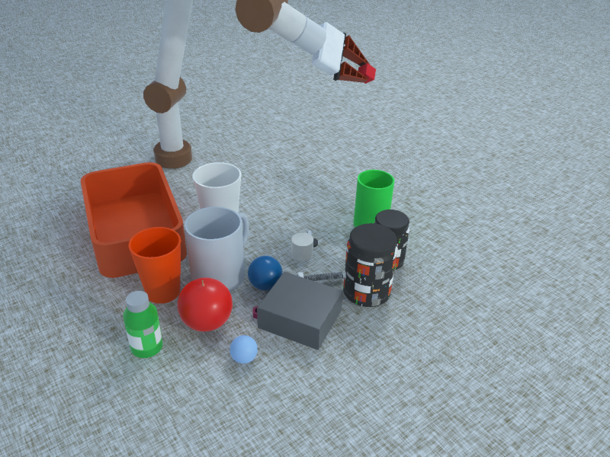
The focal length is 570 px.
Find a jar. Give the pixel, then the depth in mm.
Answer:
[370,264], 863 mm

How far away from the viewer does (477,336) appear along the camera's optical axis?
0.879 m

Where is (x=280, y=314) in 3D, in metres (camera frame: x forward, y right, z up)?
(0.844, -0.037, -0.127)

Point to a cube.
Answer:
(367,71)

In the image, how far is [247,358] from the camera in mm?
805

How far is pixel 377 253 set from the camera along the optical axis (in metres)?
0.853

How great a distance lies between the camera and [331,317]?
0.867 meters

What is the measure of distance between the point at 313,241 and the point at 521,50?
126.9cm

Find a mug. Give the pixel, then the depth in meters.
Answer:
(372, 196), 1.029 meters

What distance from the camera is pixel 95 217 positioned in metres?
1.095

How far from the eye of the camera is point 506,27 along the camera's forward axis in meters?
2.106

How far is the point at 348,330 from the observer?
2.896ft

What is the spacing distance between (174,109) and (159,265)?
452 millimetres

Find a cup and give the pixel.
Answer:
(218, 178)

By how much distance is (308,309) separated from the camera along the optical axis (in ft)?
2.799

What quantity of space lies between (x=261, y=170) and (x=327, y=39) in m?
0.375

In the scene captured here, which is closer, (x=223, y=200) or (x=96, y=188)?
(x=223, y=200)

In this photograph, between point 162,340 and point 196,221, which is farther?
point 196,221

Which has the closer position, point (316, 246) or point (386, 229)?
point (386, 229)

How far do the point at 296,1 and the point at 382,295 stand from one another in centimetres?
174.1

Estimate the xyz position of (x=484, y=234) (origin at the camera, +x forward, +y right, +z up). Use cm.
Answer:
(108.6, 34.1, -1.2)
